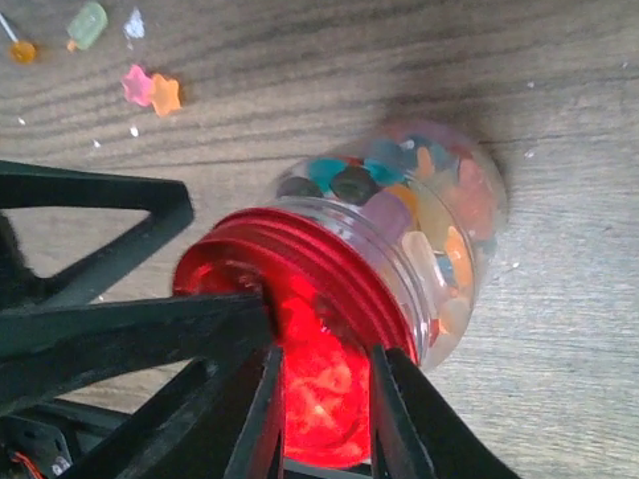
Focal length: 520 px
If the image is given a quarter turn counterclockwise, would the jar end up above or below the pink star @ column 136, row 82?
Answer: Above
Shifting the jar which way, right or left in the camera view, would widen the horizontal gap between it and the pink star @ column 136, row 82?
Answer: Right
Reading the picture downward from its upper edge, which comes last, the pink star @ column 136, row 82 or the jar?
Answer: The jar
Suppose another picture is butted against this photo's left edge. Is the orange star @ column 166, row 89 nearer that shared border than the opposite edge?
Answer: Yes
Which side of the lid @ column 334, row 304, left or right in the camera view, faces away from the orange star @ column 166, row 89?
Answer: Right
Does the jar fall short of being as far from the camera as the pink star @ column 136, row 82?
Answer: Yes
